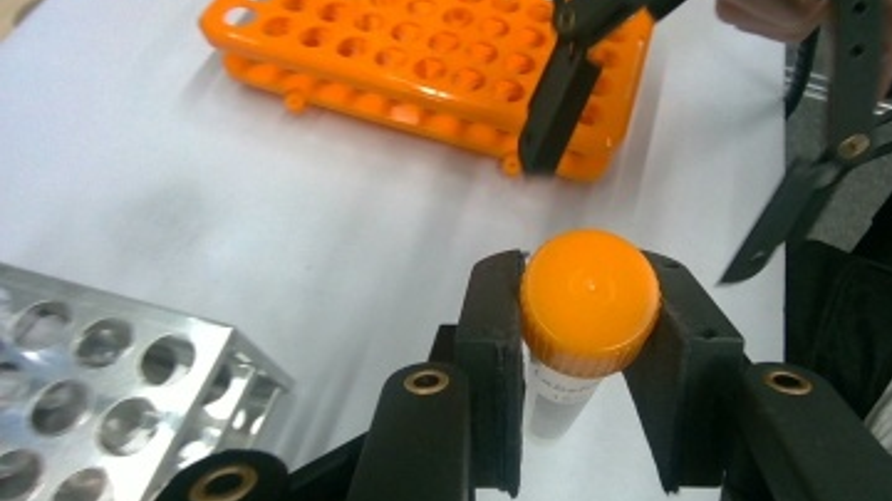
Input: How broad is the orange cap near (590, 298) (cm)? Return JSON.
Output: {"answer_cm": 2.3}
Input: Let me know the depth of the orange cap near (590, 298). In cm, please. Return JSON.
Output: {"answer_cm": 8.9}
